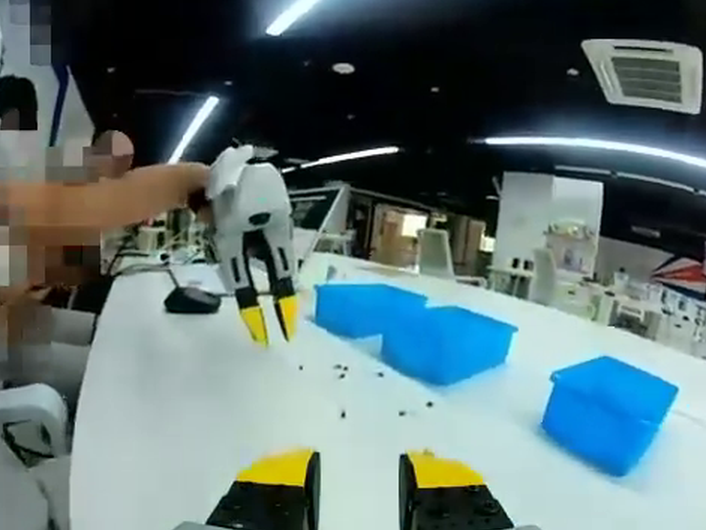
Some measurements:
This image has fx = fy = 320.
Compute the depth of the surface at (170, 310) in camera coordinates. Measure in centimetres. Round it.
approximately 45 centimetres

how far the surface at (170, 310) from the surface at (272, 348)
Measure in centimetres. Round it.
approximately 21 centimetres

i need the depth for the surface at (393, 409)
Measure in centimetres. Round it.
approximately 26 centimetres

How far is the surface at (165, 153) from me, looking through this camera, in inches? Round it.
approximately 188 inches

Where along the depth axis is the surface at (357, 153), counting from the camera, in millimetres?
approximately 4821 millimetres

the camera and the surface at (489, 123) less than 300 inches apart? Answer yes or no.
yes

